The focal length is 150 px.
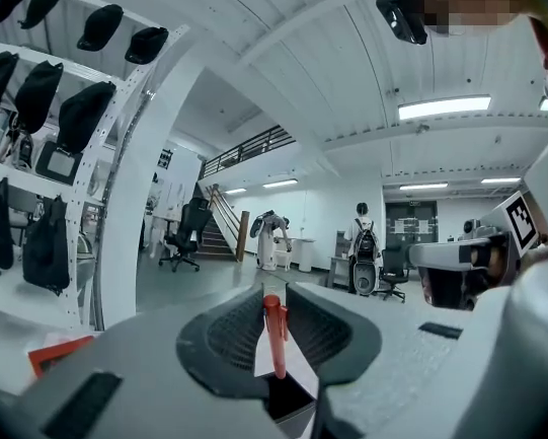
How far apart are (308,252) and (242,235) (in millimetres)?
1660

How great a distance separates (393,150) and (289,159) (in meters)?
2.264

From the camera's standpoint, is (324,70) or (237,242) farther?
(237,242)

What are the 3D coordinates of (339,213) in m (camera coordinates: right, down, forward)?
(1.588, -0.136, 3.538)

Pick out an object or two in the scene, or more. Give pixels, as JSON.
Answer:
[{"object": "red marker", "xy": [274, 336]}]

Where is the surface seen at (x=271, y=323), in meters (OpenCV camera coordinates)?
(-0.001, 0.076, 0.101)

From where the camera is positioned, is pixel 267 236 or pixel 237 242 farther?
pixel 237 242

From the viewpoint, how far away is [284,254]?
3642 millimetres

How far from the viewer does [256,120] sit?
5518 millimetres

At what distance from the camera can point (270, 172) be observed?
4280 millimetres

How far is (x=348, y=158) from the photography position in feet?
10.099

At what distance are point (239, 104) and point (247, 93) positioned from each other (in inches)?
169.34

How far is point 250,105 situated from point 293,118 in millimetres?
3913

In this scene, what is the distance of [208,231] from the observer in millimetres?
3884

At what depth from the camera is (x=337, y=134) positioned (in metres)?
2.372

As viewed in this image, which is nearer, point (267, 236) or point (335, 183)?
point (267, 236)

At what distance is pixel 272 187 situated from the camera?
187.76 inches

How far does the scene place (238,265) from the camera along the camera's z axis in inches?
126.84
